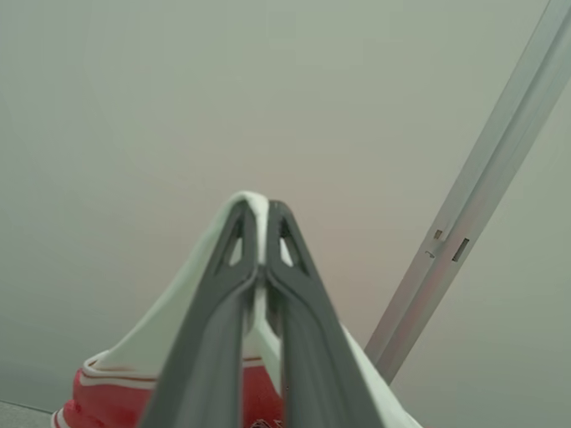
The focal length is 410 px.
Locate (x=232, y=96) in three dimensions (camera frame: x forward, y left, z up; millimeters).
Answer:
(441, 58, 130)

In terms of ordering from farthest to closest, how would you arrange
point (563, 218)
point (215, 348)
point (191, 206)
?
point (563, 218)
point (191, 206)
point (215, 348)

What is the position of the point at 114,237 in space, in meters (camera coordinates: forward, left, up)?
(0.475, 0.206, -0.029)

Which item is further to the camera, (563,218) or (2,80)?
(563,218)

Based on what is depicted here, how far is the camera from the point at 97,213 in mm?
461

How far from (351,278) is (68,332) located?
375 millimetres

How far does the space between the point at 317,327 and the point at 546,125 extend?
56.3cm

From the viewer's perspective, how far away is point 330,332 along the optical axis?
0.07 meters

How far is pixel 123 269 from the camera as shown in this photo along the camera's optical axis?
1.611 feet

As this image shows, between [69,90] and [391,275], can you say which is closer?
[69,90]

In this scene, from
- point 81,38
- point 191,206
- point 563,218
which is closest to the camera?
point 81,38

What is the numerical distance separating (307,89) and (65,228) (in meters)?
0.33

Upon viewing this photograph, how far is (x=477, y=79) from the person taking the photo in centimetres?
48.1

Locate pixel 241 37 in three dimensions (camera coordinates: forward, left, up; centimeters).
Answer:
(42.0, 4.6, 18.8)

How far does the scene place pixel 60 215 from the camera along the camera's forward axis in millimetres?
454

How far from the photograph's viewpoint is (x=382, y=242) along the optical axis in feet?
1.76

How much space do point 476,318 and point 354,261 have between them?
0.21m

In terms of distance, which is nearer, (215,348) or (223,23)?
(215,348)

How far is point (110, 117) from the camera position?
0.43 meters

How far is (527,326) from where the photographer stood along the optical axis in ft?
2.06

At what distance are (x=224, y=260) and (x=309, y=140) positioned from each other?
401mm

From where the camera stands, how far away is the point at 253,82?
0.44 meters

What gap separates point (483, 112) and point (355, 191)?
0.17 metres
